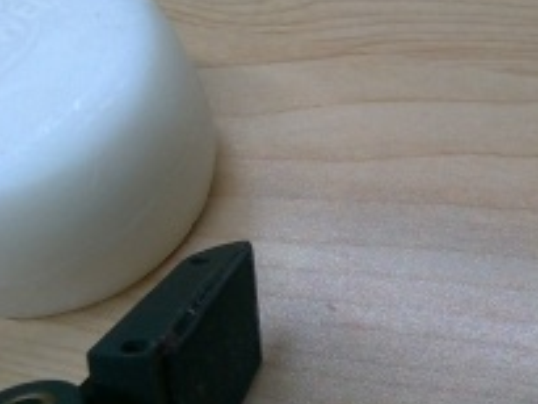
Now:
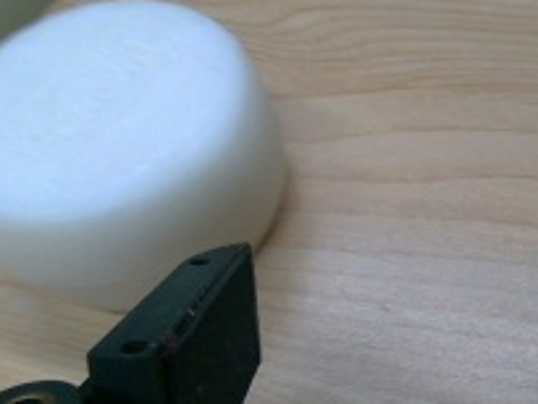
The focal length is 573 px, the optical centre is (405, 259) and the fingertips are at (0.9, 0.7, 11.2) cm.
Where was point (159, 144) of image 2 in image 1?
[45, 117]
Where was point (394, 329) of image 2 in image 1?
[342, 331]
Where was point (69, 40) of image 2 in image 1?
out of view
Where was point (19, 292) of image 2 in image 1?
out of view
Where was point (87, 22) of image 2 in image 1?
out of view
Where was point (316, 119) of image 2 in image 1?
[254, 90]
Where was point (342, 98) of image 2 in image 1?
[285, 66]
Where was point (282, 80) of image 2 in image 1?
[216, 45]
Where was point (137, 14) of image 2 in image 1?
out of view
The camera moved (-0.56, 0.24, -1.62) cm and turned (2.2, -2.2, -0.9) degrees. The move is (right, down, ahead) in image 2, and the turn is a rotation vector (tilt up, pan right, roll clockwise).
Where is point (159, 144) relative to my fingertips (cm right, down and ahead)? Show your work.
In image 1: (45, 117)
Lens distortion: small
Corrected for the turn = (45, 117) rotated by (-2.2, 2.2, 0.9) degrees = (80, 138)
Disparity in x = 80 - 159 = -79 px
Pixels from centre = 80 - 405 = -325 px
Depth = (focal length * move right - pixels from centre * move ahead) / disparity = (573 * (-0.56) - (-325) * (-1.62)) / (-79) = (-320.88 - 526.5) / (-79) = -847.38 / (-79) = 10.7 cm
Right of the camera = (x - centre x) * depth / focal length = (159 - 405) * 10.7 / 573 = -4.6 cm
Down from the camera = (y - centre y) * depth / focal length = (144 - 259) * 10.7 / 573 = -2.1 cm
Offset = (right, down, depth) - fingertips = (-4.6, -2.1, 10.7) - (0.9, 0.7, 11.2) = (-5.5, -2.8, -0.5) cm
Between the fingers? no
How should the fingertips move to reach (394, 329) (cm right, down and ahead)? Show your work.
In image 1: (342, 331)
Lens distortion: small
Corrected for the turn = (342, 331) rotated by (-2.2, 2.2, 0.9) degrees = (363, 352)
Disparity in x = 363 - 394 = -31 px
Pixels from centre = 363 - 405 = -42 px
Depth = (focal length * move right - pixels from centre * move ahead) / disparity = (573 * (-0.56) - (-42) * (-1.62)) / (-31) = (-320.88 - 68.04) / (-31) = -388.92 / (-31) = 12.5 cm
Right of the camera = (x - centre x) * depth / focal length = (394 - 405) * 12.5 / 573 = -0.2 cm
Down from the camera = (y - centre y) * depth / focal length = (329 - 259) * 12.5 / 573 = 1.5 cm
Offset = (right, down, depth) - fingertips = (-0.2, 1.5, 12.5) - (0.9, 0.7, 11.2) = (-1.1, 0.8, 1.3) cm
Between the fingers? maybe
